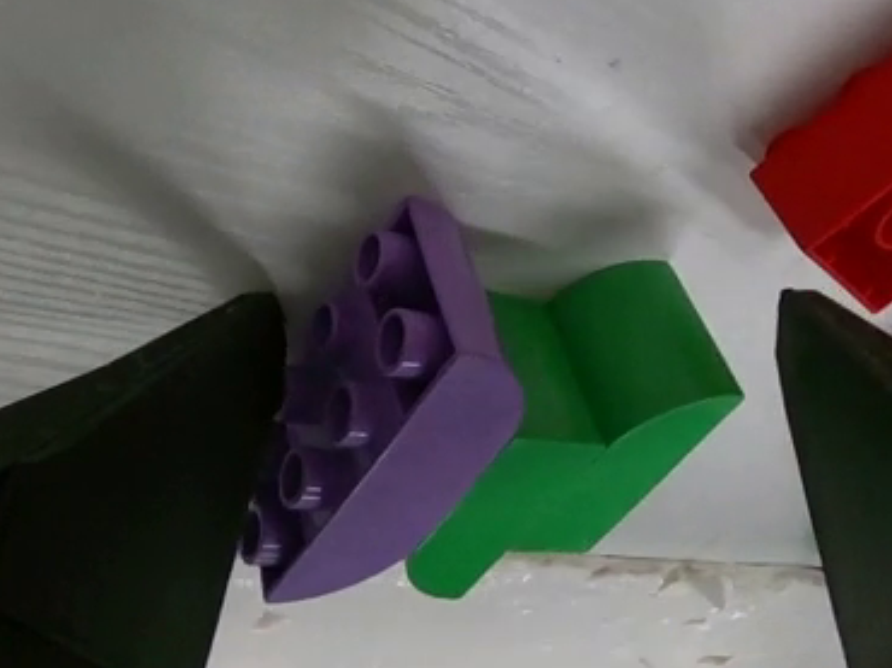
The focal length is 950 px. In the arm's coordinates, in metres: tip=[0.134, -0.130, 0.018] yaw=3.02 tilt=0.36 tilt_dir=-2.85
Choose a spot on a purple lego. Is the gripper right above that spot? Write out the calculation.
Purple lego: pixel (370, 411)
Going straight down, the gripper lands at: (497, 251)
Error right in the picture ≈ -0.027 m
Error up in the picture ≈ 0.007 m (measured in the arm's xy plane; from this camera angle, the point appears below the landing spot)
Picture right, in the arm's axes = (cos(yaw), sin(yaw)) = (cos(3.02), sin(3.02)) = (-0.993, 0.121)
Picture up, in the arm's axes = (-sin(yaw), cos(yaw)) = (-0.121, -0.993)
Move = error right × picture right + error up × picture up = -0.027 × (-0.993, 0.121) + 0.007 × (-0.121, -0.993) = (0.026, -0.010) m
New position = tip + move = (0.134, -0.130) + (0.026, -0.010) = (0.160, -0.140) m
Distance to move = √(0.026² + (-0.010)²) = 0.028 m
Lined up (within 0.02 m)? 0.028 ≥ 0.02, so no
